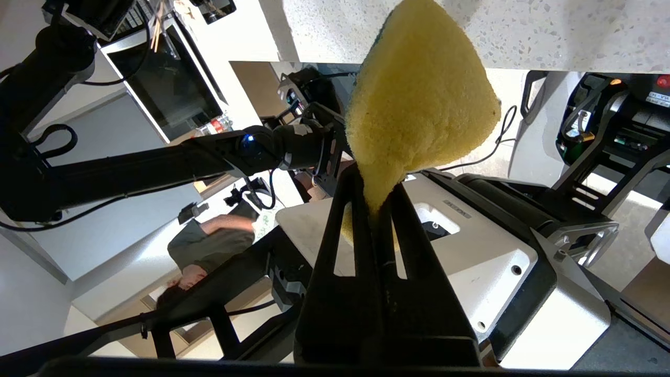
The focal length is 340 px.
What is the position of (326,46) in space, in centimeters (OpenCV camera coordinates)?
(-1.6, -18.8, 43.6)

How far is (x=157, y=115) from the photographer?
127.7 centimetres

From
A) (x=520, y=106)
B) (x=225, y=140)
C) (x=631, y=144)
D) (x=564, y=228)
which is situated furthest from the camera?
(x=520, y=106)

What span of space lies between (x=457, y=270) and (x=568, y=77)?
74.7 centimetres

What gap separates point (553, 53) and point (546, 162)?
91.7 cm

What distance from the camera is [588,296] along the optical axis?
331 mm

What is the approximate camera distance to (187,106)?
1.332 m

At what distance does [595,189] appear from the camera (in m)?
0.769

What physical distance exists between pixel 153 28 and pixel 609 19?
1.279 m

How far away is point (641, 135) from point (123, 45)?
4.874ft

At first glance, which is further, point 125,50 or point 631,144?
point 125,50

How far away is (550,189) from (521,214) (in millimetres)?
373

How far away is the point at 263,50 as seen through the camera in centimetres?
65.4

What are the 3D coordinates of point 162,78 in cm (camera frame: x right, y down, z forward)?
(-64.8, -41.7, 123.3)

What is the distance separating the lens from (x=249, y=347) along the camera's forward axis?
25.8 cm

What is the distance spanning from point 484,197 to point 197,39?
1.072 meters

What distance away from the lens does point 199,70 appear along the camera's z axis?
1.292 meters

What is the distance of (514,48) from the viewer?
0.739ft

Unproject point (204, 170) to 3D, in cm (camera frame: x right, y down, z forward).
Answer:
(-21.4, -3.4, 54.0)

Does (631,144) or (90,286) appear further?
(90,286)

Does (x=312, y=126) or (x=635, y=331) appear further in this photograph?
(x=312, y=126)

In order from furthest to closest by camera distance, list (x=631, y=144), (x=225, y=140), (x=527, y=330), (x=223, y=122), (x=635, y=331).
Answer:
(x=223, y=122)
(x=631, y=144)
(x=225, y=140)
(x=527, y=330)
(x=635, y=331)

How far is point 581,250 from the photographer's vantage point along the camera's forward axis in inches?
24.60
